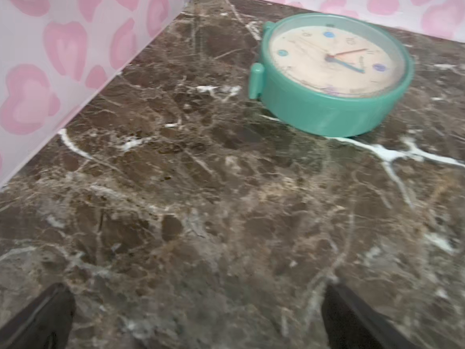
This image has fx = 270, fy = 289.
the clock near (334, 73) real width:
0.11 meters.
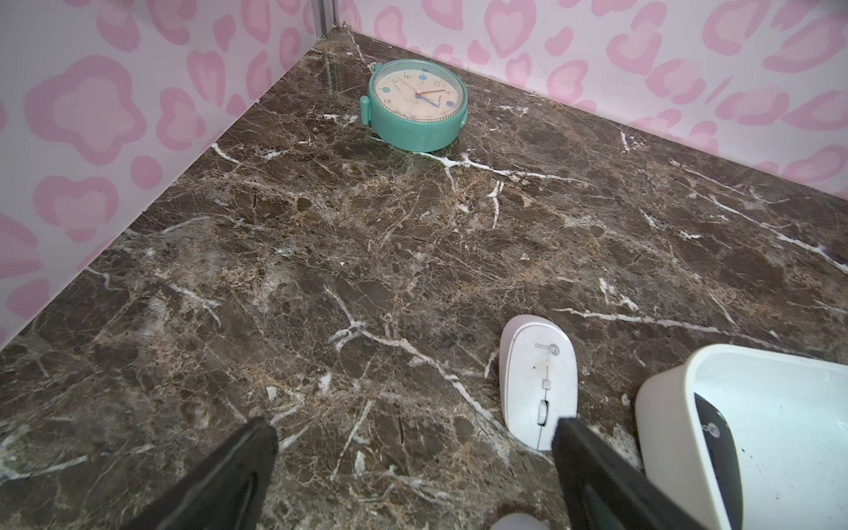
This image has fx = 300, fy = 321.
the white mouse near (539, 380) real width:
0.06 meters.
